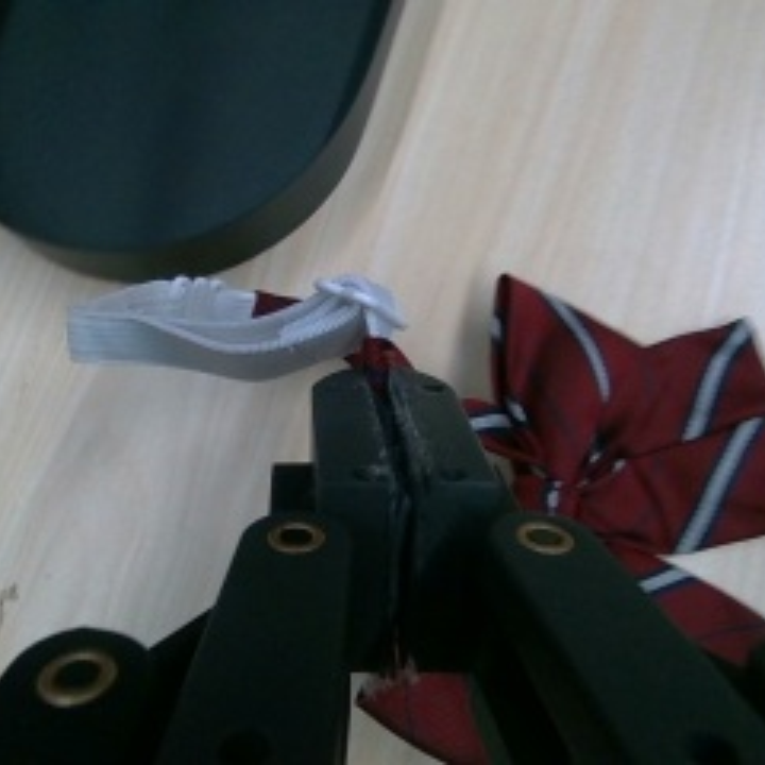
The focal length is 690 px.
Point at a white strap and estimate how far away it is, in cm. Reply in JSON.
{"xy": [176, 323], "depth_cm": 15.8}
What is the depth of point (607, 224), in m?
0.22
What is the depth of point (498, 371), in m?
0.21
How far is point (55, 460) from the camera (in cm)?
22.6
